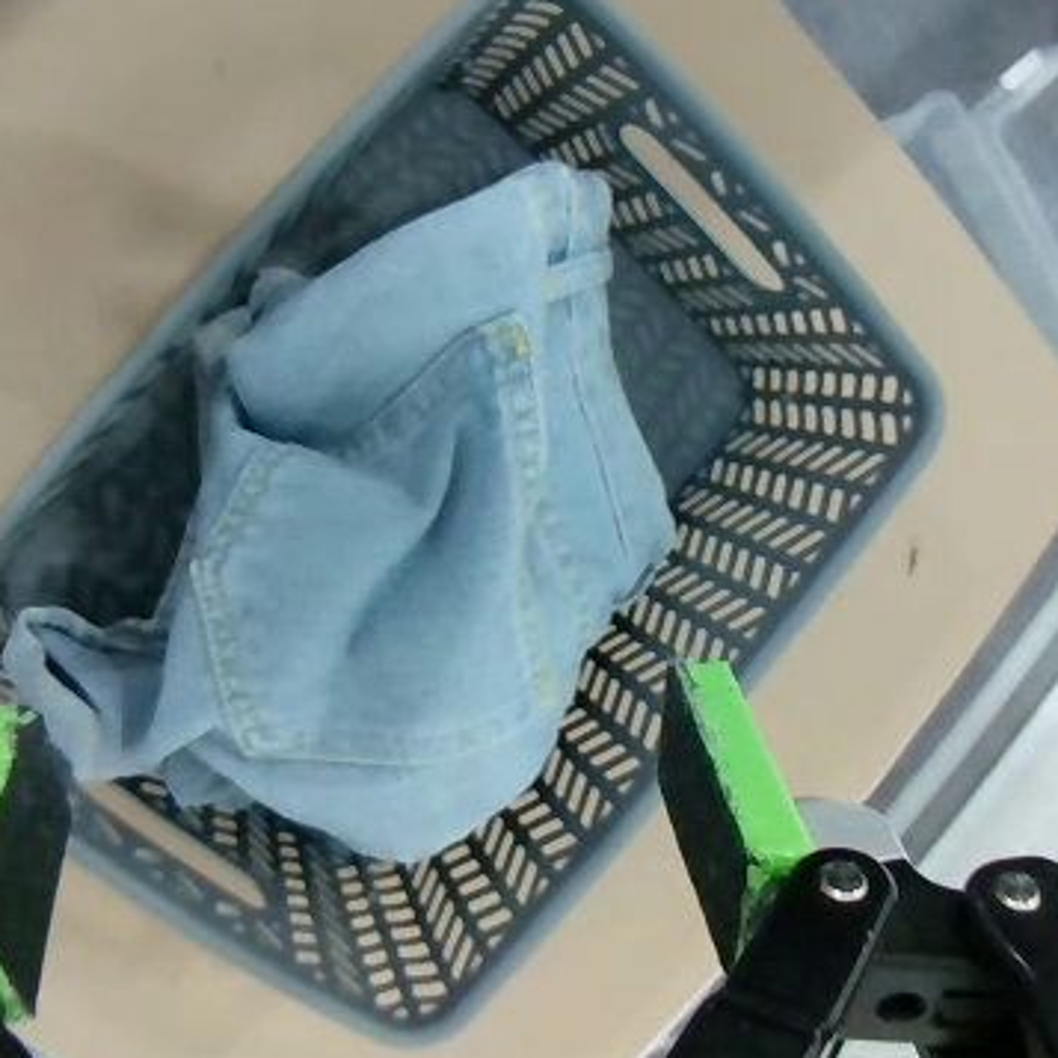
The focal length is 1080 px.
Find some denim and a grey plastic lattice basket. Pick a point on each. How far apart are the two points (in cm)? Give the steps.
Denim: at (428, 517), depth: about 30.7 cm
Grey plastic lattice basket: at (789, 448), depth: about 42.6 cm
Gap across the image: about 13.1 cm
Depth gap = 42.6 - 30.7 = 11.9 cm
Distance = sqrt(gap across the image^2 + depth gap^2) = sqrt(13.1^2 + 11.9^2) = 17.7 cm
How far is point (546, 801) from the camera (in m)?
0.377
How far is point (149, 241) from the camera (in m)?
0.388
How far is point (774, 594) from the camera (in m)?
0.366
